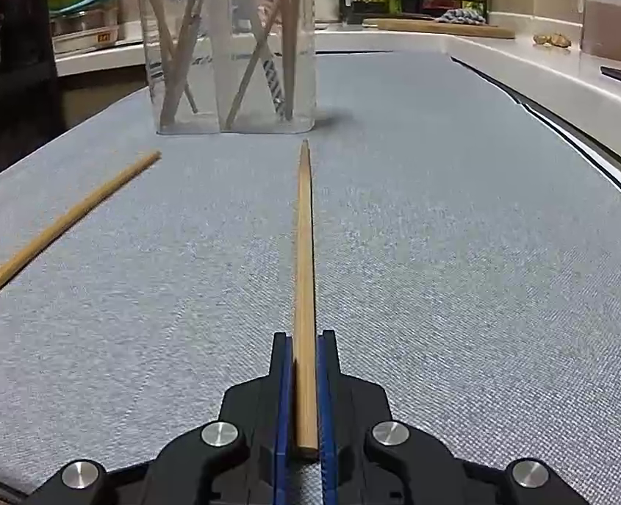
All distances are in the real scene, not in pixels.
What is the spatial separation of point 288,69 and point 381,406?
0.987 ft

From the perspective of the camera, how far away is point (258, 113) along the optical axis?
35.0 cm

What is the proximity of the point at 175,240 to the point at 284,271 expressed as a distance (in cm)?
6.0

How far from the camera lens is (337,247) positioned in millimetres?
194

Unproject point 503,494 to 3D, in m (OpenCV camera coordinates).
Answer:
(0.033, 0.041, 0.063)

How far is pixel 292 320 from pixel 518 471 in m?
0.099

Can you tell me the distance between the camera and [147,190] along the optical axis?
0.259 metres

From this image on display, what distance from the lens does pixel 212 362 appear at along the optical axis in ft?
0.447

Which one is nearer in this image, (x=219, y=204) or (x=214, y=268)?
(x=214, y=268)

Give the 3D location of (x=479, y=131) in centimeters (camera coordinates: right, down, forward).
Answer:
(13.9, -9.8, 34.2)

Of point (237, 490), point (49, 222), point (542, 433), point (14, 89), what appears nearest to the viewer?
point (237, 490)

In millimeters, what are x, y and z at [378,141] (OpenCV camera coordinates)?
(49, -81, 320)

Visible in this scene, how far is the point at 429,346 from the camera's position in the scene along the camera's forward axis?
139 millimetres

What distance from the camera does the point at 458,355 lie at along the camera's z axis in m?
0.134

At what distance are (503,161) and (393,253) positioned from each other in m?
0.148

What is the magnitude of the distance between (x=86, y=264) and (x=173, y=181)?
97 mm

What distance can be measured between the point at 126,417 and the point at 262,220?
0.409 ft

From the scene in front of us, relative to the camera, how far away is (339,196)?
0.238 meters

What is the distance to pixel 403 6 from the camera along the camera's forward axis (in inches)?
43.47

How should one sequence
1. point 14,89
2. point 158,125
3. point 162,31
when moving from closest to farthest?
point 162,31 → point 158,125 → point 14,89

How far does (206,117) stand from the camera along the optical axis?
357mm

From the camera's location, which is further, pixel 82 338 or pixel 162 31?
pixel 162 31

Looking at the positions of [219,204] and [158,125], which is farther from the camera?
[158,125]
